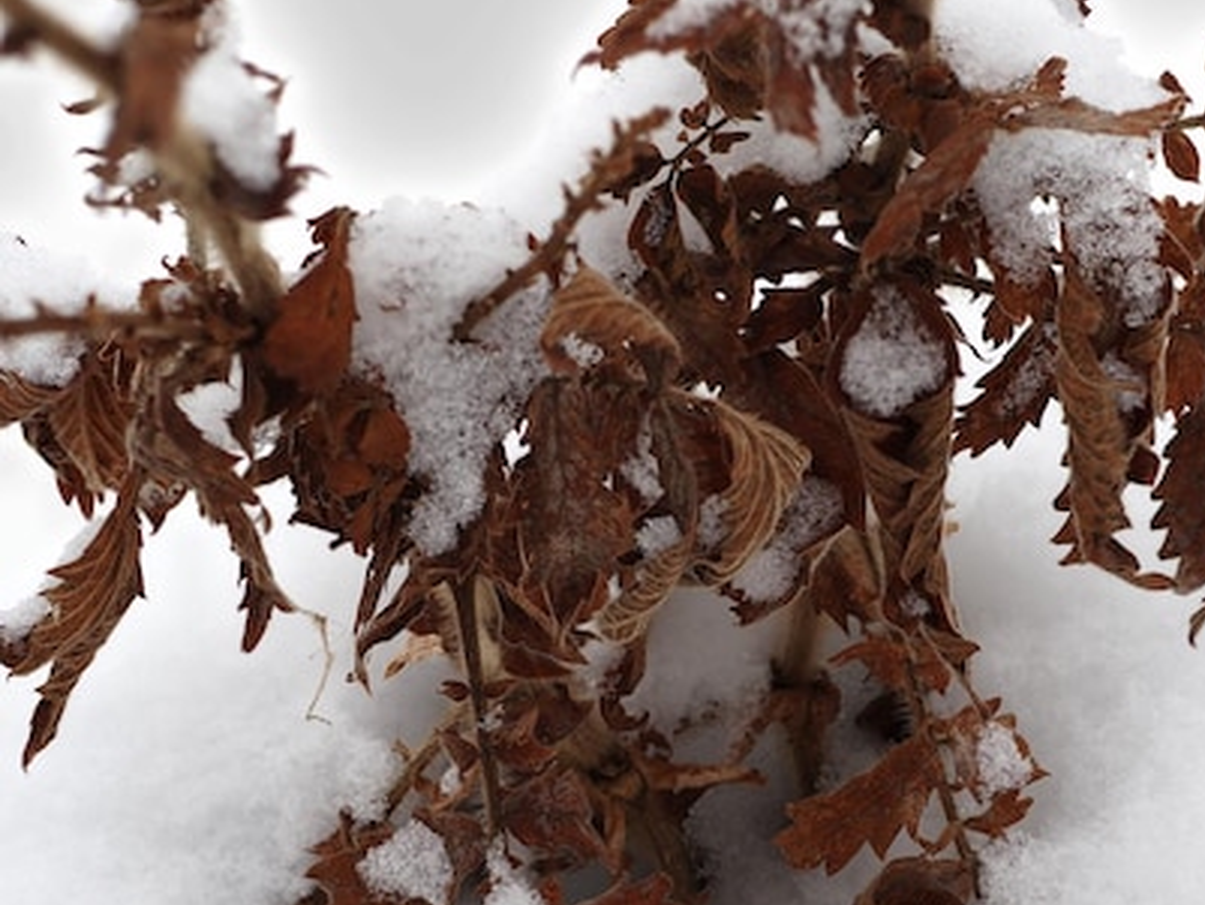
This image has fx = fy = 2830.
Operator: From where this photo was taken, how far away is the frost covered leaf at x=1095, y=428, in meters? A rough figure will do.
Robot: 0.42 meters
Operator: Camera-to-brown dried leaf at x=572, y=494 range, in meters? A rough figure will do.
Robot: 0.40 meters
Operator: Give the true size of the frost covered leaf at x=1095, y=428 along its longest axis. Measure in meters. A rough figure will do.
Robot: 0.05 meters
